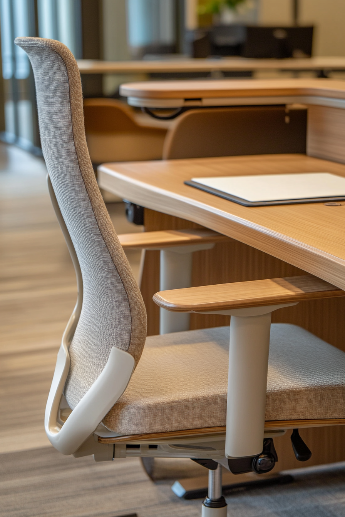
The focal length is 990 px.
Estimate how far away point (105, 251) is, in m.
1.574
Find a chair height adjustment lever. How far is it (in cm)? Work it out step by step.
Position in the image: (300, 447)
Edges: (292, 431), (305, 461)
Apparent size = √((305 - 292)² + (461 - 431)²) = 33 px
Physical size ≈ 5.8 cm
Distance = focal length × physical size / apparent size = 990 × 5.8 / 33 = 174.0 cm
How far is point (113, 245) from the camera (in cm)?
157.1
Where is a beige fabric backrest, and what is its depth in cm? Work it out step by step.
Position in the image: (84, 220)
Edges: (48, 40), (97, 376)
Apparent size = √((97 - 48)² + (376 - 40)²) = 340 px
Physical size ≈ 54.9 cm
Distance = focal length × physical size / apparent size = 990 × 54.9 / 340 = 159.9 cm
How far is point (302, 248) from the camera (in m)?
1.646
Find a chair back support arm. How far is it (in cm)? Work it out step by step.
Position in the image: (98, 390)
Edges: (48, 177), (81, 443)
Apparent size = √((81 - 48)² + (443 - 177)²) = 268 px
Physical size ≈ 45.0 cm
Distance = focal length × physical size / apparent size = 990 × 45.0 / 268 = 166.2 cm
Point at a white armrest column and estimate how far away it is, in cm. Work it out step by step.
Position in the image: (247, 379)
Edges: (242, 456), (252, 307)
Apparent size = √((252 - 242)² + (456 - 307)²) = 149 px
Physical size ≈ 24.8 cm
Distance = focal length × physical size / apparent size = 990 × 24.8 / 149 = 164.8 cm
